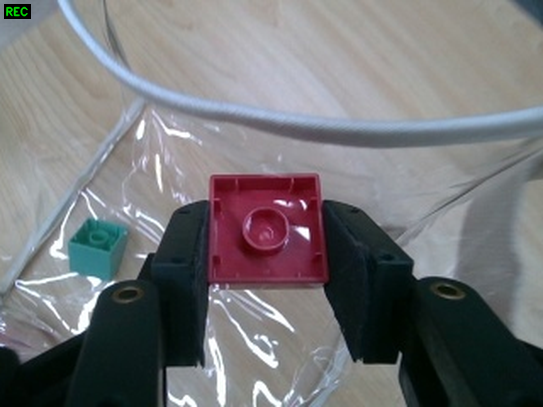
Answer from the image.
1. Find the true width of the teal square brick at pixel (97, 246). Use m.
Around 0.036m.
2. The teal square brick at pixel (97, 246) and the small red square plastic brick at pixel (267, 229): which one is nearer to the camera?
The small red square plastic brick.
